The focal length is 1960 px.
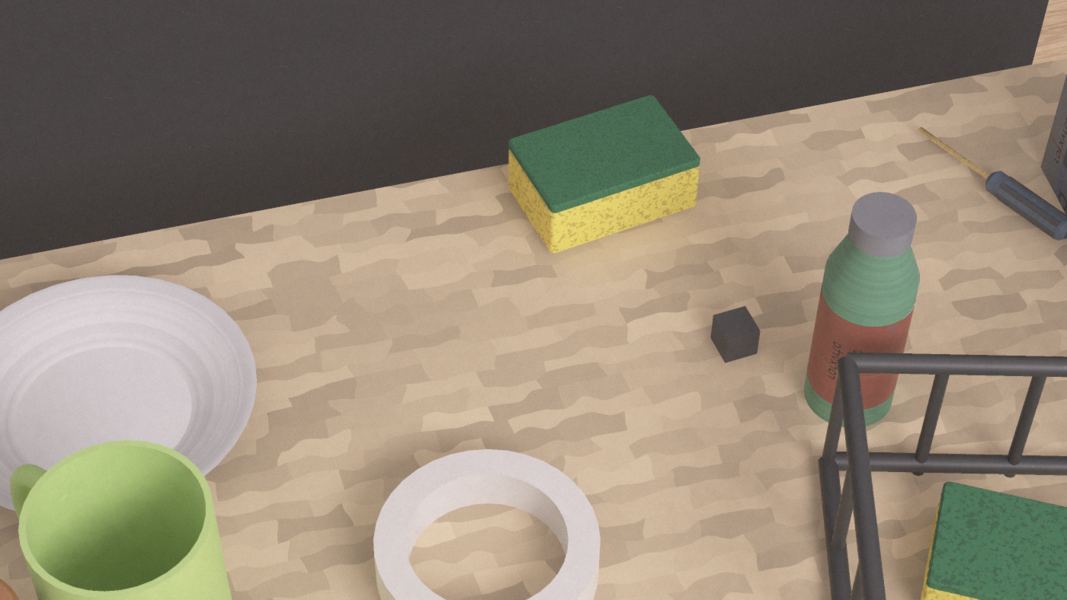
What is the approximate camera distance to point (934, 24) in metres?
1.327

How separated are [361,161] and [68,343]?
0.312 meters

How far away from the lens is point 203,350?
1005 mm

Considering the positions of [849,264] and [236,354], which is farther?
[236,354]

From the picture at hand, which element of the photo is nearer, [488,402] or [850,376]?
[850,376]

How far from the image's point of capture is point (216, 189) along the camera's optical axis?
125.8 centimetres

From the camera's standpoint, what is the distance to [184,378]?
39.46 inches

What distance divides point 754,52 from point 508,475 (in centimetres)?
46.7

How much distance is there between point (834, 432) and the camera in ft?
3.100

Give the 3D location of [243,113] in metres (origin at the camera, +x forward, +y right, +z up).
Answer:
(1.217, -0.180, 0.116)

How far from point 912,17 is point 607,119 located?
1.079ft

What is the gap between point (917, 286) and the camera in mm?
929

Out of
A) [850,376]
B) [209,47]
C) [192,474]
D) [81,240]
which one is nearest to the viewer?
[192,474]

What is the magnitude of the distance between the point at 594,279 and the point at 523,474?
156mm

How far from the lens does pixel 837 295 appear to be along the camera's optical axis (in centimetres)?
92.8

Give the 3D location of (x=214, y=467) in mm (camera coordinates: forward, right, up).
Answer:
(969, -158, -83)

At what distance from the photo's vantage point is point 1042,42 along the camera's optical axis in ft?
8.568

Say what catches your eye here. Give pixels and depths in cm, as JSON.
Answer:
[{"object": "mug", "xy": [120, 526], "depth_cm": 87.5}, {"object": "bottle", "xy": [865, 302], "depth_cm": 92.1}]
